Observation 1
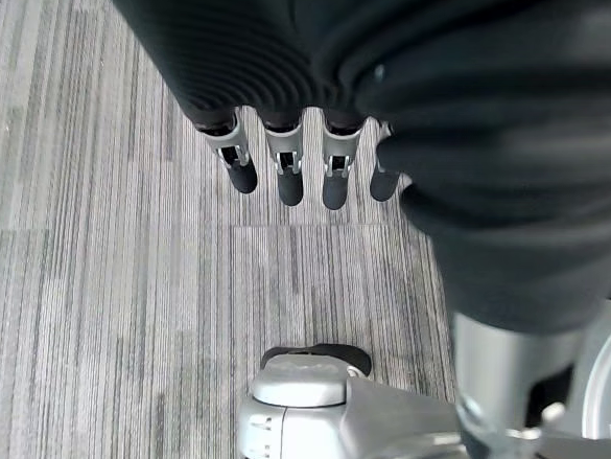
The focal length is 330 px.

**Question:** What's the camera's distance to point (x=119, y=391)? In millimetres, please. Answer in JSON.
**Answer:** {"result_mm": 549}

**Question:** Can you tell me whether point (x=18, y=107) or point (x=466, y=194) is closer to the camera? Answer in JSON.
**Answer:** {"result": "point (x=466, y=194)"}

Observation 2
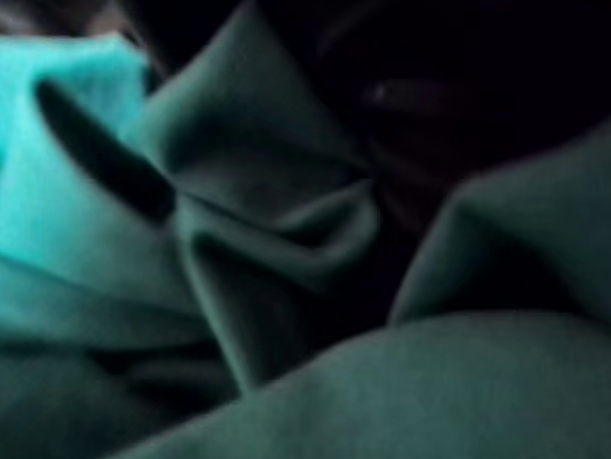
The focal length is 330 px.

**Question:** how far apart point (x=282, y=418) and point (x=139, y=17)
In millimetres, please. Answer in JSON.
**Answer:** {"result_mm": 77}

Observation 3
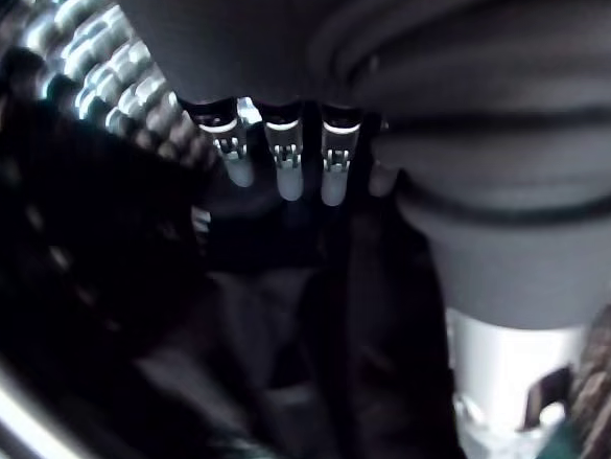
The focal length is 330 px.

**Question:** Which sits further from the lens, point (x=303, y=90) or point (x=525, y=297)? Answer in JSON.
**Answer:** {"result": "point (x=303, y=90)"}

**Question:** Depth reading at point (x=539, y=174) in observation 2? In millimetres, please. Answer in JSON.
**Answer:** {"result_mm": 31}

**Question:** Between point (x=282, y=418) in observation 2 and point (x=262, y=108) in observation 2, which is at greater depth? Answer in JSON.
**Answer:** {"result": "point (x=262, y=108) in observation 2"}

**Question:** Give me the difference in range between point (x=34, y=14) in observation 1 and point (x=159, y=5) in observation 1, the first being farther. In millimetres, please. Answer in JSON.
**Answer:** {"result_mm": 638}

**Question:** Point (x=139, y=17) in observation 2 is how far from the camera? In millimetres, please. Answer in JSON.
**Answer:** {"result_mm": 69}

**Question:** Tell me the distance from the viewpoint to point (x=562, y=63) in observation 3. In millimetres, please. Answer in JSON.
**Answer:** {"result_mm": 43}

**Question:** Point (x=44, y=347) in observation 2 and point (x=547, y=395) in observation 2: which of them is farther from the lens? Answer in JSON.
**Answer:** {"result": "point (x=44, y=347) in observation 2"}

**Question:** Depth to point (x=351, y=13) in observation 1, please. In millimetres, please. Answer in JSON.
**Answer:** {"result_mm": 49}

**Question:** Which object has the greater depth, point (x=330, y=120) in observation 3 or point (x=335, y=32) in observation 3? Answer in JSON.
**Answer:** {"result": "point (x=330, y=120) in observation 3"}

